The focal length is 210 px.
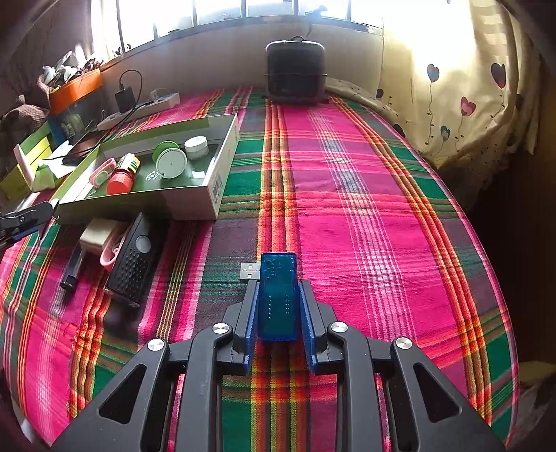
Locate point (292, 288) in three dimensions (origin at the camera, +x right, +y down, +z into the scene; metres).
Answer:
(0.009, 0.030, 0.115)

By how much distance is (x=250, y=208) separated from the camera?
17.7 centimetres

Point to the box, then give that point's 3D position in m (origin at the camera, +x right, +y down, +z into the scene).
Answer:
[209, 195], at (-0.049, -0.028, 0.148)

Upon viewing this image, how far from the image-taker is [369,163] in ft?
0.732

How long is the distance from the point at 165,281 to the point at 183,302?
0.075 ft

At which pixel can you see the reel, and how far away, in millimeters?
[170,160], 194 millimeters

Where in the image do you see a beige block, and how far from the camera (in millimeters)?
[97,235], 136 millimeters

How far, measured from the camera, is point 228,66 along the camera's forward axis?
1.474ft

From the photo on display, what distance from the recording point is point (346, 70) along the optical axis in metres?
0.435

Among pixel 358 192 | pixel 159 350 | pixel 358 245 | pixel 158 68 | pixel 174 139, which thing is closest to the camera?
pixel 159 350

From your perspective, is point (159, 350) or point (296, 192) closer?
point (159, 350)

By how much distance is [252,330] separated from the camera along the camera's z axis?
8.1 centimetres

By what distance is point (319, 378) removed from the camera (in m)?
0.095

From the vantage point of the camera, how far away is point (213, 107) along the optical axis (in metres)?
0.367

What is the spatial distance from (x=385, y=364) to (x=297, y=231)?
11.5 centimetres

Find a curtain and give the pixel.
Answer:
(462, 87)

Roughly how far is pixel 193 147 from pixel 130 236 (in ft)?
0.435

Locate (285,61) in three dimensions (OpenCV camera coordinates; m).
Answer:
(0.016, -0.312, 0.295)

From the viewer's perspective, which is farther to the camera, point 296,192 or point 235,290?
point 296,192

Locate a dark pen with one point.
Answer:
(71,273)

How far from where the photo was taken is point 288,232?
0.526 ft

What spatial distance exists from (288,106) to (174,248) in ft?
1.100

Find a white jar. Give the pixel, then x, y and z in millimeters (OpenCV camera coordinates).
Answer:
(196, 146), at (-90, -98, 215)
